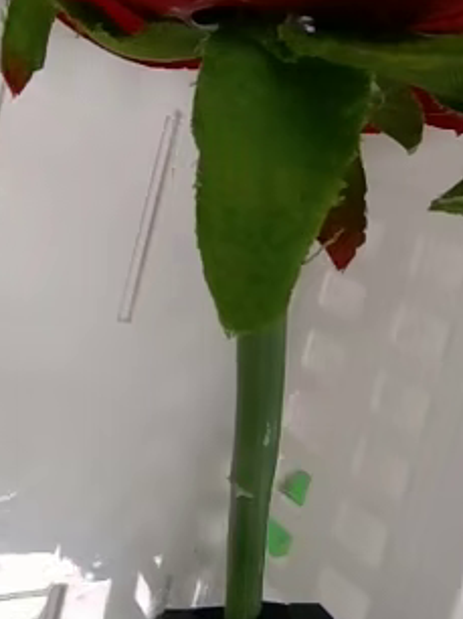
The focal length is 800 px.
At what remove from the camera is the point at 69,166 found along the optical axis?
25.1 cm

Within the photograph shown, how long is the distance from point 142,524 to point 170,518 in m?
0.012

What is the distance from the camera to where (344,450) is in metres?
0.298

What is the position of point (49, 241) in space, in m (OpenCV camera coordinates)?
(-0.059, -0.022, 0.256)

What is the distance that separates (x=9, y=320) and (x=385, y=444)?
0.135 metres

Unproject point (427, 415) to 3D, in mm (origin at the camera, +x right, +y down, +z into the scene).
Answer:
(65, 35, 270)

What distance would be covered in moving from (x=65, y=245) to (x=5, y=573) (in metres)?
0.120

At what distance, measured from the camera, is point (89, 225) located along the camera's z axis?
0.859ft

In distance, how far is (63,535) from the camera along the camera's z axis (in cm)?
29.6

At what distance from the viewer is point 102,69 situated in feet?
0.808

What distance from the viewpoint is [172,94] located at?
26.2 cm

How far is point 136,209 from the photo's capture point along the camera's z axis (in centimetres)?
26.8

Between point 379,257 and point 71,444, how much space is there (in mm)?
128

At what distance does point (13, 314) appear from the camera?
0.258 metres

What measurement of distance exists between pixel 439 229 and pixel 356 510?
105 millimetres

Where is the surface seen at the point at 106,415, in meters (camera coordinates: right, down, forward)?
(-0.045, 0.037, 0.289)

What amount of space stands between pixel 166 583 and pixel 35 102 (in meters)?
0.198

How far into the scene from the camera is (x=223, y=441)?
12.66 inches
